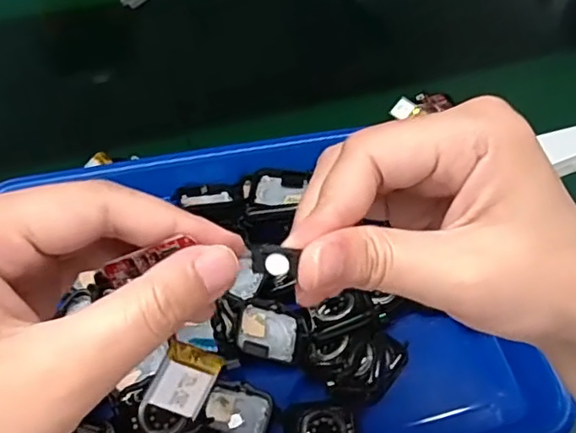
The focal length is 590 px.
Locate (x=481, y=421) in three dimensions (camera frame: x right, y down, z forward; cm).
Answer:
(11.3, 12.0, 33.9)

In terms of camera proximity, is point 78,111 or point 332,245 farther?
point 78,111

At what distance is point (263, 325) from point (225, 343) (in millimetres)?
28

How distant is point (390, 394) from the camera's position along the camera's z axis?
347 mm

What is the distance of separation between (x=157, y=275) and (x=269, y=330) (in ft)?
0.69

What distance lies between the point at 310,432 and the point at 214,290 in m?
0.19

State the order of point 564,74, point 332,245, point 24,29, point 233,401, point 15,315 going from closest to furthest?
point 15,315
point 332,245
point 233,401
point 564,74
point 24,29

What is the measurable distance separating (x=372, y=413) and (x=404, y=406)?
0.02 meters

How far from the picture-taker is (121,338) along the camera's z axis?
5.74 inches

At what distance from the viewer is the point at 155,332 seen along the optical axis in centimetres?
15.1

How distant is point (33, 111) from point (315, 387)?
0.86 meters

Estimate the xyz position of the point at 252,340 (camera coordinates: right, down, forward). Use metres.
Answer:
(-0.021, 0.074, 0.350)

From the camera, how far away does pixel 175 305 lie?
155 millimetres

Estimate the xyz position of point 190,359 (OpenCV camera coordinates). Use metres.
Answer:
(-0.030, 0.044, 0.180)

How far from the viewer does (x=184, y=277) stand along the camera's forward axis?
159mm

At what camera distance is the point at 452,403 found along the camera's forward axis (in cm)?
34.8

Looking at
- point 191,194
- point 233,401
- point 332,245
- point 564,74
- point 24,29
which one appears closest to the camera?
point 332,245

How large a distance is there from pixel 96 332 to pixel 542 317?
0.419ft

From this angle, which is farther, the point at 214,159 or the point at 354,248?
the point at 214,159

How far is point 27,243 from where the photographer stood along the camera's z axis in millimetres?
148

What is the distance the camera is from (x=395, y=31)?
0.91 m

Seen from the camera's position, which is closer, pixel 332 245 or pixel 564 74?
pixel 332 245

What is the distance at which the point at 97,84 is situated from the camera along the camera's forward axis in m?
1.11
